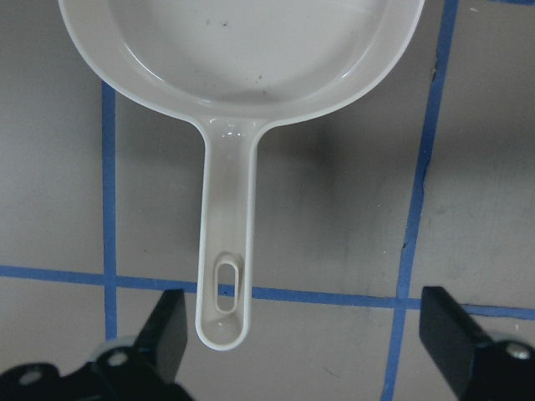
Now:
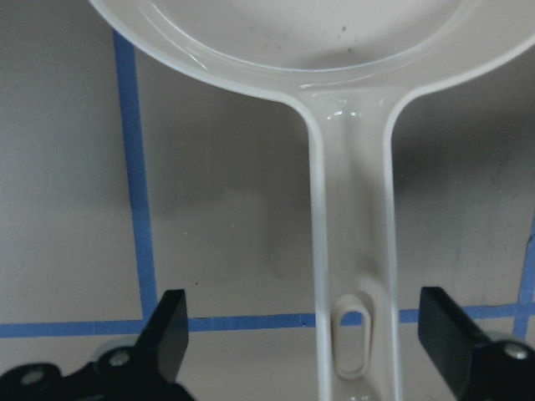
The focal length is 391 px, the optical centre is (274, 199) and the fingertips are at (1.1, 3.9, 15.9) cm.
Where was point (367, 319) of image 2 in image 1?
[236, 271]
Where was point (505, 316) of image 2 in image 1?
[385, 307]
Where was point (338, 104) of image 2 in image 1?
[229, 127]
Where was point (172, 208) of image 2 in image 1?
[132, 192]
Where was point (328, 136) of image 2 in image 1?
[221, 147]
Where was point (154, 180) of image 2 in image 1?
[120, 170]
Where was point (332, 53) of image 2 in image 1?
[251, 93]
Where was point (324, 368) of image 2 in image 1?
[198, 298]
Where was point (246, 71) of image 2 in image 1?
[182, 101]
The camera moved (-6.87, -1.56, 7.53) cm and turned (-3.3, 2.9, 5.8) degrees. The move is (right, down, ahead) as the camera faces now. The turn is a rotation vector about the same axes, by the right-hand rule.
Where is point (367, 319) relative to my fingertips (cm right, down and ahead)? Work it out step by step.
Match in image 1: (236, 271)
Lens distortion: small
Corrected for the turn = (236, 271) rotated by (3.3, -2.9, -5.8) degrees = (223, 253)
Parallax in x = 223 - 367 = -144 px
Pixels from centre = 223 - 274 = -51 px
Depth = (focal length * move right - pixels from centre * move ahead) / parallax = (391 * (-6.87) - (-51) * 7.53) / (-144) = (-2686.17 - (-384.03)) / (-144) = -2302.14 / (-144) = 16.0 cm
Right of the camera = (x - centre x) * depth / focal length = (367 - 274) * 16.0 / 391 = 3.8 cm
Down from the camera = (y - centre y) * depth / focal length = (319 - 199) * 16.0 / 391 = 4.9 cm
From the fingertips = (right, down, depth) - fingertips = (3.8, 4.9, 16.0) - (1.1, 3.9, 15.9) = (2.7, 1.0, 0.1) cm
Between the fingers? maybe
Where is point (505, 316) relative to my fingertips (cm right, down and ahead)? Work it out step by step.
Match in image 1: (385, 307)
Lens distortion: small
Corrected for the turn = (385, 307) rotated by (3.3, -2.9, -5.8) degrees = (372, 271)
Parallax in x = 372 - 505 = -133 px
Pixels from centre = 372 - 274 = 98 px
Depth = (focal length * move right - pixels from centre * move ahead) / parallax = (391 * (-6.87) - 98 * 7.53) / (-133) = (-2686.17 - 737.94) / (-133) = -3424.11 / (-133) = 25.7 cm
Right of the camera = (x - centre x) * depth / focal length = (505 - 274) * 25.7 / 391 = 15.2 cm
Down from the camera = (y - centre y) * depth / focal length = (316 - 199) * 25.7 / 391 = 7.7 cm
From the fingertips = (right, down, depth) - fingertips = (15.2, 7.7, 25.7) - (1.1, 3.9, 15.9) = (14.1, 3.8, 9.8) cm
Between the fingers? no
